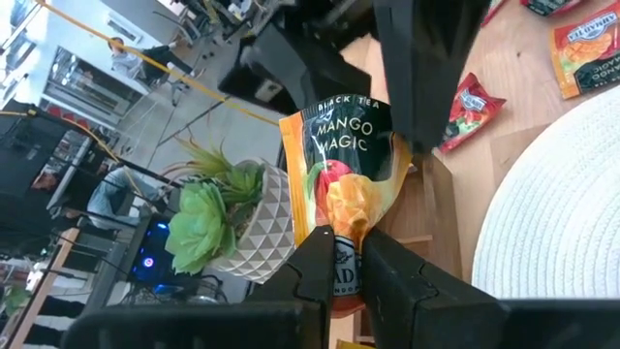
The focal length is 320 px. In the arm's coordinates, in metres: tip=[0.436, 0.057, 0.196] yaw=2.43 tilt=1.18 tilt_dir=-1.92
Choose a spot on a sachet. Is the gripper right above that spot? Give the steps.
Sachet: pixel (350, 216)
Going straight down, the gripper lands at: (341, 232)
Error right in the picture ≈ 0.013 m
Error up in the picture ≈ -0.006 m (measured in the arm's xy plane; from this camera angle, the point appears above the landing spot)
Picture right, in the arm's axes = (cos(yaw), sin(yaw)) = (cos(2.43), sin(2.43)) = (-0.757, 0.653)
Picture up, in the arm's axes = (-sin(yaw), cos(yaw)) = (-0.653, -0.757)
Move = error right × picture right + error up × picture up = 0.013 × (-0.757, 0.653) + (-0.006) × (-0.653, -0.757) = (-0.006, 0.013) m
Target = tip + move = (0.436, 0.057) + (-0.006, 0.013) = (0.430, 0.070) m
Distance to move = √((-0.006)² + 0.013²) = 0.014 m
Lined up (within 0.02 m)? 0.014 < 0.02, so yes
